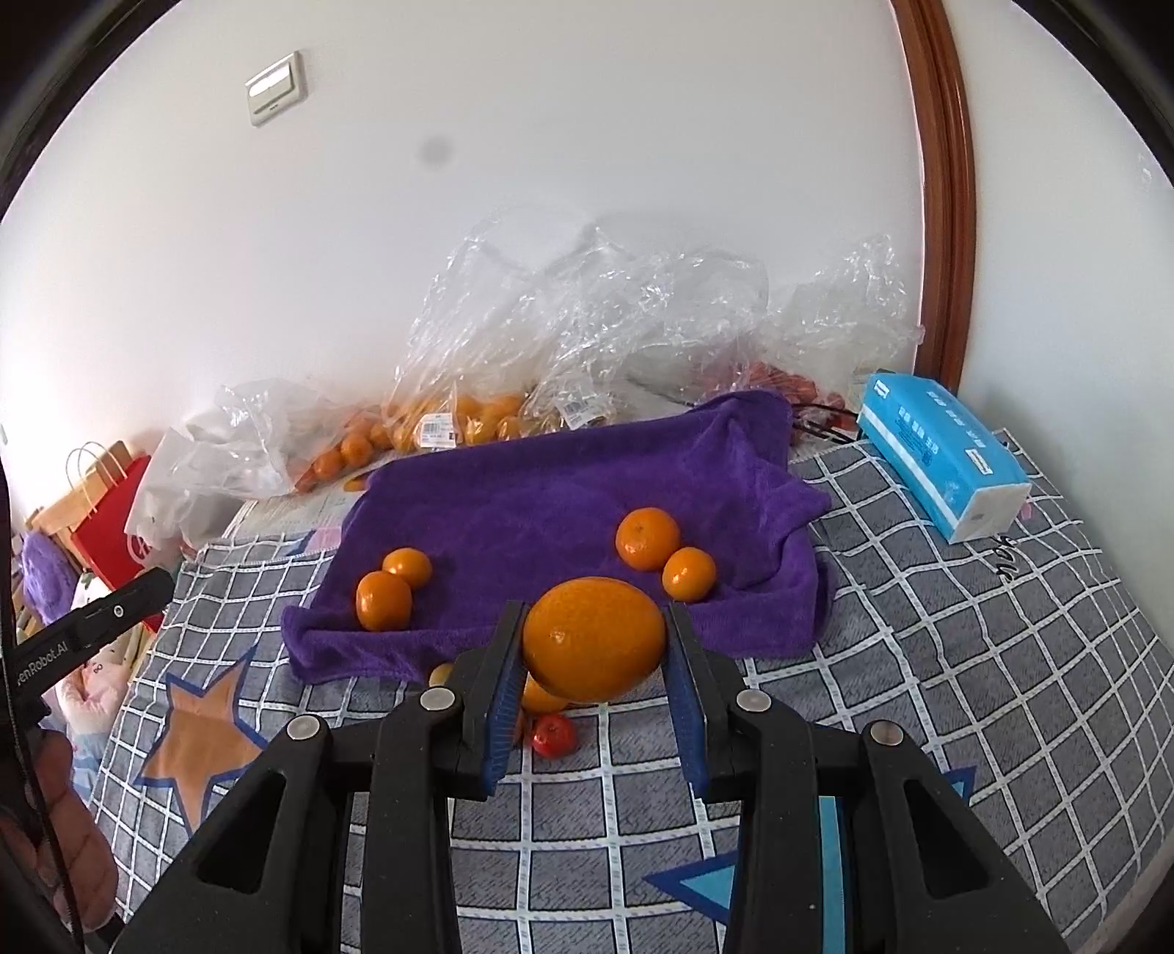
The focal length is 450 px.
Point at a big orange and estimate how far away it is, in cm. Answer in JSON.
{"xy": [593, 637], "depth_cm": 9.7}
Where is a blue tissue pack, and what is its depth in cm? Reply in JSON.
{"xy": [968, 481], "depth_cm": 22.9}
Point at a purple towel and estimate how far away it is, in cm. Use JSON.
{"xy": [515, 518], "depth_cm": 36.2}
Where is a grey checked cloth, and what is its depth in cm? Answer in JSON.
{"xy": [556, 853], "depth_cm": 16.5}
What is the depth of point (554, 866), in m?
0.16
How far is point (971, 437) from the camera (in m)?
0.25
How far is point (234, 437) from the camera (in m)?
0.35
